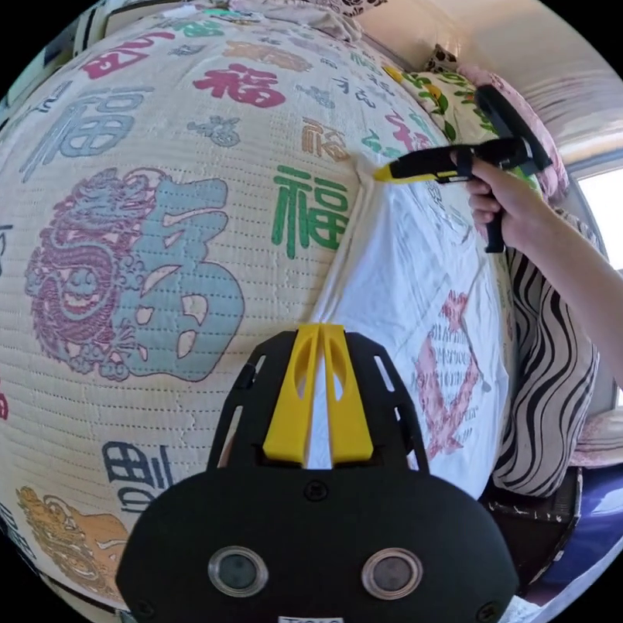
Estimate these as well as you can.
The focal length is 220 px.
For pixel (190, 235) and pixel (506, 292), which is farther from the camera?

pixel (506, 292)

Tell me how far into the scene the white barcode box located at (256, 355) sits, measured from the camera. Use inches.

White barcode box not visible

From where this photo was taken, how far away is pixel (196, 235)? Use inches.

5.5

Kindly provide the distance between pixel (477, 461) and the bed quilt located at (141, 266). Use inches.

22.5

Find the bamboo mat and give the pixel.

Not in frame

